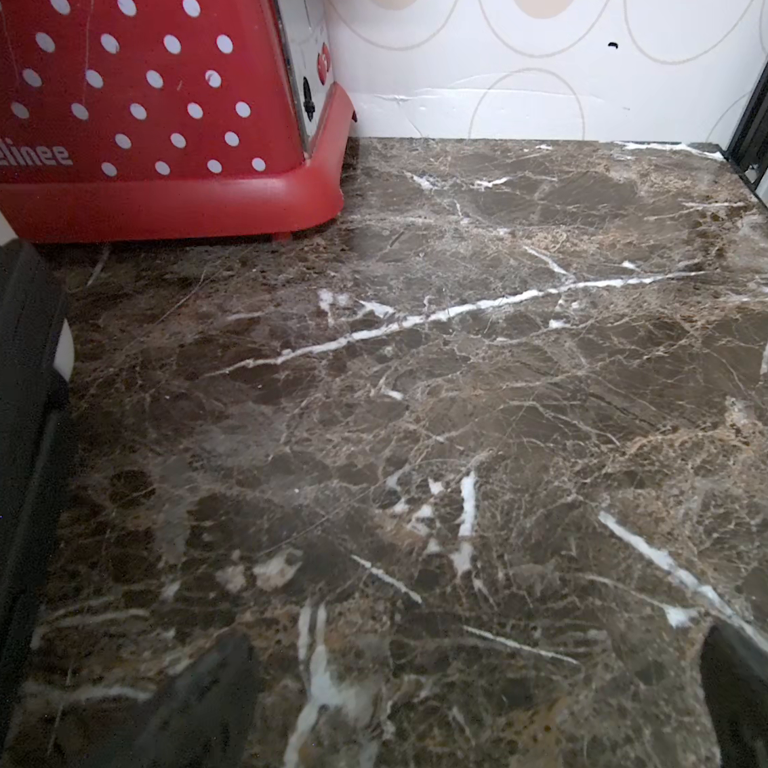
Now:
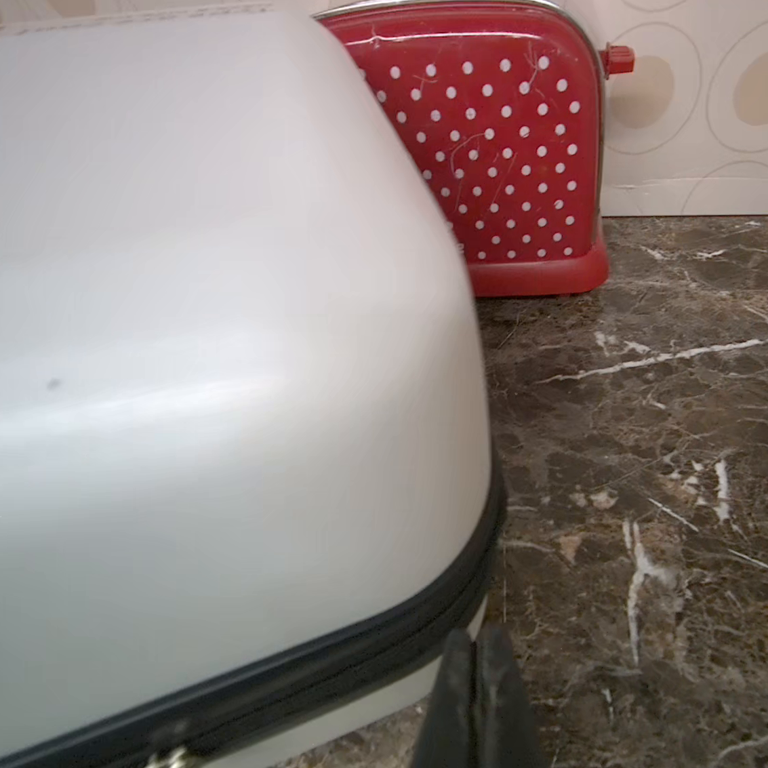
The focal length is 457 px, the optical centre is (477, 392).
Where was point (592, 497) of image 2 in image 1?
[257, 570]
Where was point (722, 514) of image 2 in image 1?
[462, 563]
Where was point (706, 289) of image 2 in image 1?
[480, 227]
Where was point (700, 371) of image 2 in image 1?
[458, 338]
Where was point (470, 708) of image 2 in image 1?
on the gripper
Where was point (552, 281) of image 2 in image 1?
[245, 213]
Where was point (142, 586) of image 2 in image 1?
out of view
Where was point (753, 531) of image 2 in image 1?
[503, 586]
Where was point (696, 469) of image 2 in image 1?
[433, 492]
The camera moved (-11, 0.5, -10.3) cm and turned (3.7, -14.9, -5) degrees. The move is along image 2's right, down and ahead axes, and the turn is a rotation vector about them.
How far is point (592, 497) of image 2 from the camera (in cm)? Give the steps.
Same point in image 1: (257, 570)
Lens distortion: small, but non-square pixels can throw off triangulation
Depth ≈ 27.9 cm
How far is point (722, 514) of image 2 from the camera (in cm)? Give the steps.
Same point in image 1: (462, 563)
Lens distortion: small, but non-square pixels can throw off triangulation
Depth ≈ 26.5 cm
